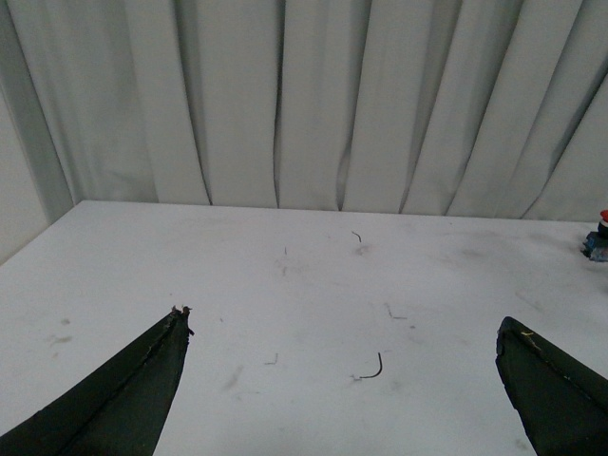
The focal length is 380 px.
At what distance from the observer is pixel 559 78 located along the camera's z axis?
0.542 m

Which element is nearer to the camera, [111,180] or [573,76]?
[573,76]

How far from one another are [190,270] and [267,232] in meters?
0.148

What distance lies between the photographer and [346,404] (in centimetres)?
36.7

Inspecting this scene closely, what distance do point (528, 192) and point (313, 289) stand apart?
0.436 m

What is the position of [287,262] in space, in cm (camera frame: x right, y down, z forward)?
(-2.6, 4.5, 56.6)

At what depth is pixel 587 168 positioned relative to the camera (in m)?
0.629

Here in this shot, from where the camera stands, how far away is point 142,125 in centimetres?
62.0

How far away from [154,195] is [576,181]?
0.751 meters

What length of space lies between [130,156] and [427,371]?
1.885ft

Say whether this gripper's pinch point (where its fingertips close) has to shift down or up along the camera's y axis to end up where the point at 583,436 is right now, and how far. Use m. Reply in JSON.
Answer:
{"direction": "down", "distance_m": 0.018}

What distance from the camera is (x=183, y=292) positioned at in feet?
1.646

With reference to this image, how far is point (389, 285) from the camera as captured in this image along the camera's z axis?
1.738ft

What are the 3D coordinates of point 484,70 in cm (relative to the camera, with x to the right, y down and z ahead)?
(26.6, -24.1, 55.8)

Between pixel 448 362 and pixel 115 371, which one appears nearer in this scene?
pixel 115 371

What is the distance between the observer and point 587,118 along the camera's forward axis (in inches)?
22.76

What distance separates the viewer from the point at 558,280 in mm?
554

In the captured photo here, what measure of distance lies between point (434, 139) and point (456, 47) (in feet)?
0.447

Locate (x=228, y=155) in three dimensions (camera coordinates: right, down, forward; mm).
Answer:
(-128, -130, 634)

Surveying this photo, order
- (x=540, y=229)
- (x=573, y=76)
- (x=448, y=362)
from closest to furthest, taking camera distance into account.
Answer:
(x=448, y=362)
(x=573, y=76)
(x=540, y=229)

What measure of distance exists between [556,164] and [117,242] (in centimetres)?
73.1

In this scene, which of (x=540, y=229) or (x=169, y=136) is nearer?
(x=169, y=136)

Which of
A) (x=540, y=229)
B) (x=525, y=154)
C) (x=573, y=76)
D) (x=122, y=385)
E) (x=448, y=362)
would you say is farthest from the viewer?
(x=540, y=229)

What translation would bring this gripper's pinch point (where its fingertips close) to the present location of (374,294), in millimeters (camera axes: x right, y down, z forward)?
(86, 63, 411)

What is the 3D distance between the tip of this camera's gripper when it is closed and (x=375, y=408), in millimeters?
309

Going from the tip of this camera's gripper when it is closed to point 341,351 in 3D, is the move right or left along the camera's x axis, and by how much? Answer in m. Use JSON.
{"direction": "right", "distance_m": 0.032}

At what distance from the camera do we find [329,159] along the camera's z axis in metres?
0.635
